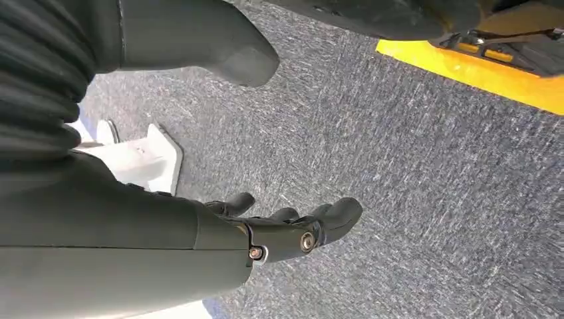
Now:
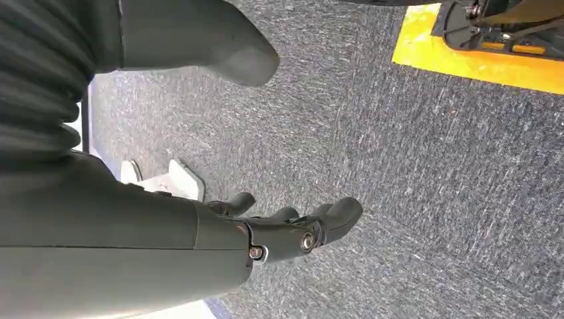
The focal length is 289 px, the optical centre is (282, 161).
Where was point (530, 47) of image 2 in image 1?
[500, 54]
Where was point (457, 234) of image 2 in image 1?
[415, 220]
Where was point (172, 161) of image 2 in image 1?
[151, 126]
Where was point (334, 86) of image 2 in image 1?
[319, 68]
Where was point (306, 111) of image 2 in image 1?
[289, 90]
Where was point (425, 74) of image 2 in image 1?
[405, 67]
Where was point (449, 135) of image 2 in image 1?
[419, 128]
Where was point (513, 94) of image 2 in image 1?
[480, 97]
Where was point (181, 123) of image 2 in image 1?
[163, 88]
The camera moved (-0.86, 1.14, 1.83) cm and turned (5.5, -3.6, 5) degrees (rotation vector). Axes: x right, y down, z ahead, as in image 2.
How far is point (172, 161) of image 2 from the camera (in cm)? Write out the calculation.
In image 1: (151, 126)
Lens distortion: small
Without the rotation = (151, 126) rotated by (-5.5, 3.6, -5) degrees = (172, 165)
Parallax in y = 165 − 161 = 4 px, too small to triangulate
Estimated depth ≈ 123.2 cm
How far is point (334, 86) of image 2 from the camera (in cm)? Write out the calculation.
In image 1: (319, 68)
Lens distortion: small
Without the rotation = (319, 68) rotated by (-5.5, 3.6, -5) degrees = (329, 93)
Parallax in y = 93 − 86 = 7 px, too small to triangulate
Estimated depth ≈ 64.7 cm
